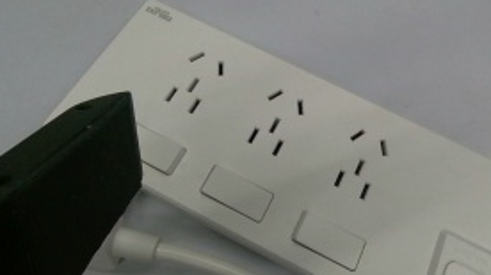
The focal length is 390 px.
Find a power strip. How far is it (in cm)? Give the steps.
Pixel: (328, 183)
Edge pixels: (258, 250), (337, 87)
Size in pixels = sqrt((337 - 258)**2 + (250 - 87)**2) = 181 px
Real size ~ 8.3 cm
Depth = focal length * real size / size in pixels = 390 * 8.3 / 181 = 17.9 cm
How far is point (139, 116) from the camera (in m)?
0.175
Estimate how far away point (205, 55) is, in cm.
19.1
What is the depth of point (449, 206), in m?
0.172
